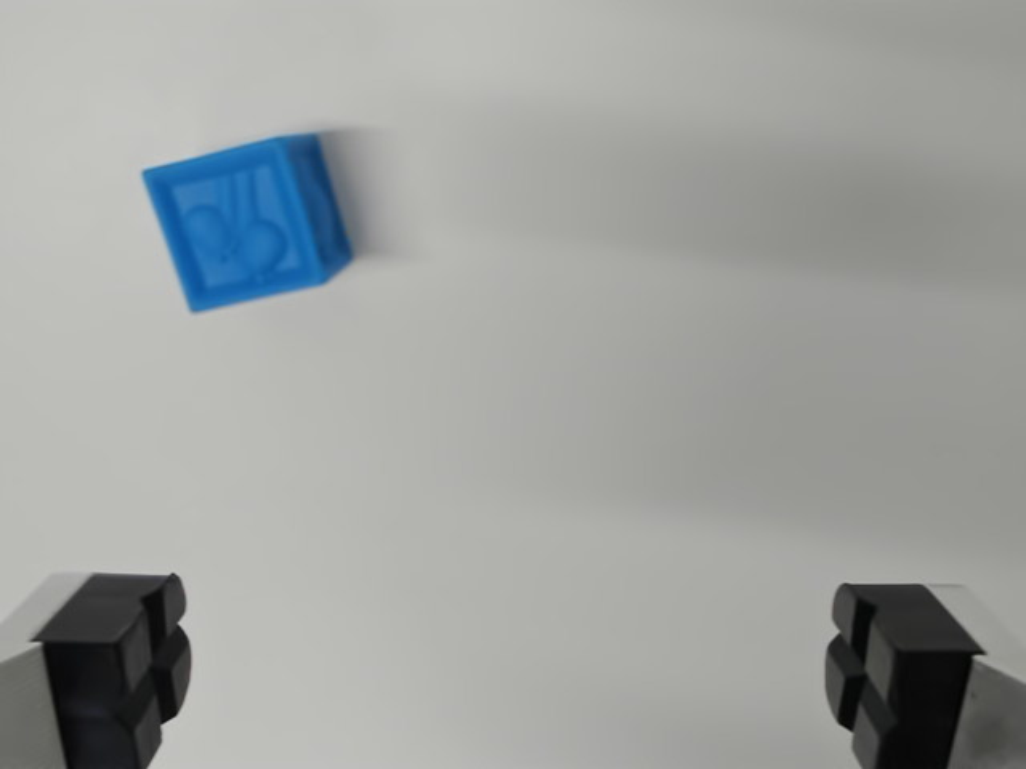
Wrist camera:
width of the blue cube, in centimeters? 6.7 cm
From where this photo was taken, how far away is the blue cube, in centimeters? 30.3 cm
